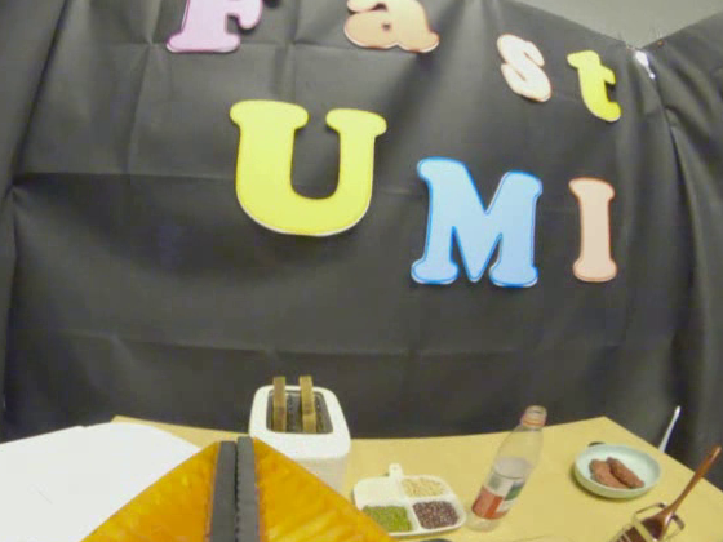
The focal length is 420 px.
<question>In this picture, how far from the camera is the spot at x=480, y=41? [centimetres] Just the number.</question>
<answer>101.0</answer>
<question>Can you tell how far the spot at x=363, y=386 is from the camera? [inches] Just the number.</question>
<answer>36.4</answer>
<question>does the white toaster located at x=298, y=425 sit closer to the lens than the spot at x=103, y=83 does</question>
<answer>yes</answer>
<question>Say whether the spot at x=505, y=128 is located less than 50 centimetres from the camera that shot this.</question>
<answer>no</answer>
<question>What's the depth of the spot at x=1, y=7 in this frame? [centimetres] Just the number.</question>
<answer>49.0</answer>
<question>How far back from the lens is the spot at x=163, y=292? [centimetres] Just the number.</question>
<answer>80.0</answer>
